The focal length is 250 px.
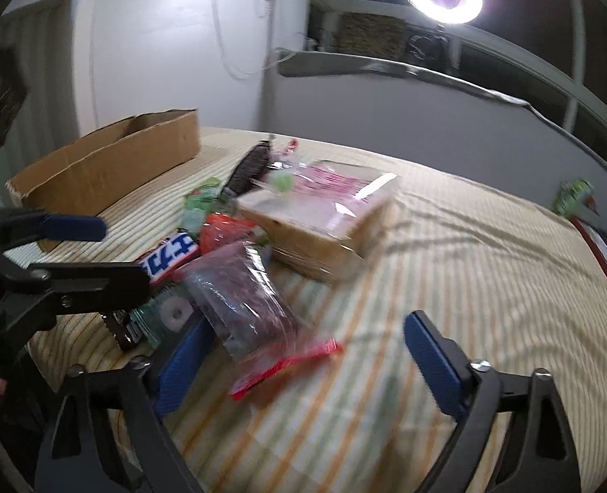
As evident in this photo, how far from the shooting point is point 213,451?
7.1cm

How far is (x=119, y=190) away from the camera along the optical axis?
0.21 m

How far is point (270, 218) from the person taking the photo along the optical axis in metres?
0.14

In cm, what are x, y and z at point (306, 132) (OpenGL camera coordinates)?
(0.9, 37.8, -78.3)

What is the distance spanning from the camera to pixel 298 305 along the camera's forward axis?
134 millimetres

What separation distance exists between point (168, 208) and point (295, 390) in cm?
18.3

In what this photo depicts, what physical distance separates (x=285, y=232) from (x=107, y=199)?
19.8 centimetres

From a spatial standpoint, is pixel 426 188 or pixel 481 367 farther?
pixel 426 188

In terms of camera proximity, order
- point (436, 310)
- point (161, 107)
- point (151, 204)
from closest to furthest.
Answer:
point (436, 310), point (151, 204), point (161, 107)

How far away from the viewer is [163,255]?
0.12 m

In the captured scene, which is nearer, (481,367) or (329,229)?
(481,367)

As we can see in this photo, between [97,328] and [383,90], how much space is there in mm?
796

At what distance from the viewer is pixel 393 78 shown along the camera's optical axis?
0.58m

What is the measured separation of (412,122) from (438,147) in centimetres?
10.9

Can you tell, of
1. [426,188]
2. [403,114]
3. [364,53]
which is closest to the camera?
[426,188]

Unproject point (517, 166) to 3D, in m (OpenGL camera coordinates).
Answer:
(0.670, 0.247, -0.555)

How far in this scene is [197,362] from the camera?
0.276 ft

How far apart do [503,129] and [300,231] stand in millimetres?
783

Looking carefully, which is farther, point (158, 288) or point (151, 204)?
point (151, 204)

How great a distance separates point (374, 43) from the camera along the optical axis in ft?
3.24

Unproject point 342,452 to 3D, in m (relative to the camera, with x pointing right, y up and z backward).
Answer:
(0.015, -0.082, -0.075)

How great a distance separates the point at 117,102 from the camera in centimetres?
30.6

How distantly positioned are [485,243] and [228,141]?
1.210 feet
